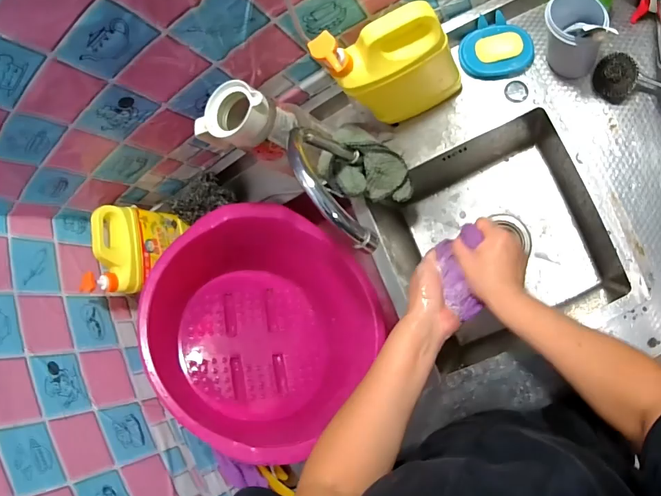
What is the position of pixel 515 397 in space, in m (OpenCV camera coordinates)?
(0.266, 0.229, 0.561)

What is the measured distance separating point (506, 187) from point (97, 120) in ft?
2.31

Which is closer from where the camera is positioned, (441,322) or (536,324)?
(536,324)

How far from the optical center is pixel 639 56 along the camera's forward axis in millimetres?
483

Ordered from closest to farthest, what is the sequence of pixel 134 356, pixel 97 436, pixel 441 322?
pixel 441 322
pixel 97 436
pixel 134 356

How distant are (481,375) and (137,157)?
0.64 metres

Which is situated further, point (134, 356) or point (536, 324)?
point (134, 356)

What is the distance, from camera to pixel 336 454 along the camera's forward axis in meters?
0.38

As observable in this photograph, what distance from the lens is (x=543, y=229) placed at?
70.7cm

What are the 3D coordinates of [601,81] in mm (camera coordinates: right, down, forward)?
(394, -246, 495)

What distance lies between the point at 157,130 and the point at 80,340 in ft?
1.20

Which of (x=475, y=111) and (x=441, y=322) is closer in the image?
(x=441, y=322)

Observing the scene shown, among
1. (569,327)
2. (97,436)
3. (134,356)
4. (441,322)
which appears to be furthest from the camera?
(134,356)

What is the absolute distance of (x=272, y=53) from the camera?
1.745 feet

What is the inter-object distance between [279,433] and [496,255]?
0.55m

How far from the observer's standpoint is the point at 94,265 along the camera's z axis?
2.406ft

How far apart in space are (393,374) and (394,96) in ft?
1.26

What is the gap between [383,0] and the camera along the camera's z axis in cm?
49.6

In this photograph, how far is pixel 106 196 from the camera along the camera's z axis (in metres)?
0.69

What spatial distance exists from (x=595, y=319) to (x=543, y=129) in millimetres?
318

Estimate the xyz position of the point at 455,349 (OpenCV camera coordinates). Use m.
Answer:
(0.222, 0.189, 0.733)

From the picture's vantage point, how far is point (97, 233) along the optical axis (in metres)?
0.62

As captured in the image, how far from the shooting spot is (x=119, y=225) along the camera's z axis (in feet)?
2.20
